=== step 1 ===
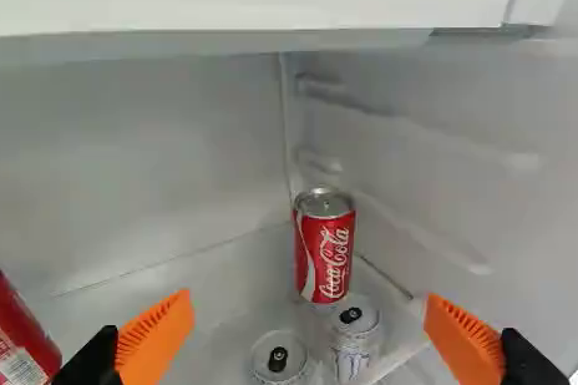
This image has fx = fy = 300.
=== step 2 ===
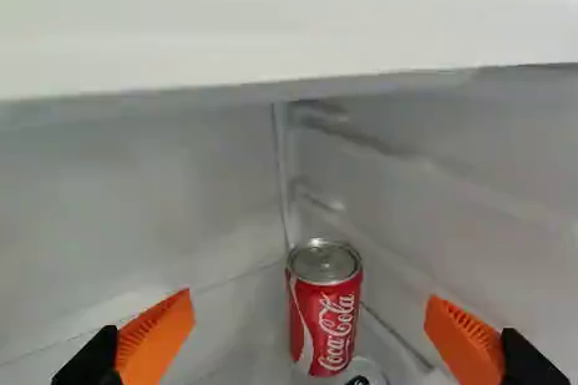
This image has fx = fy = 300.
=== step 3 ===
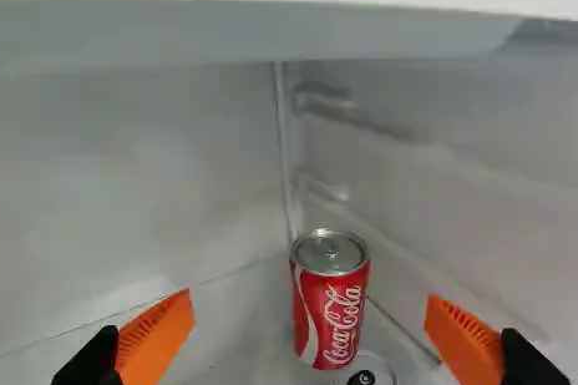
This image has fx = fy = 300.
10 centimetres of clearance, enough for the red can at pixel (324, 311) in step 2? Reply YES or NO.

YES

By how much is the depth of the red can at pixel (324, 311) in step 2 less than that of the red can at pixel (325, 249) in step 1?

5.5 centimetres

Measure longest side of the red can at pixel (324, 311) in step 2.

11.2 centimetres

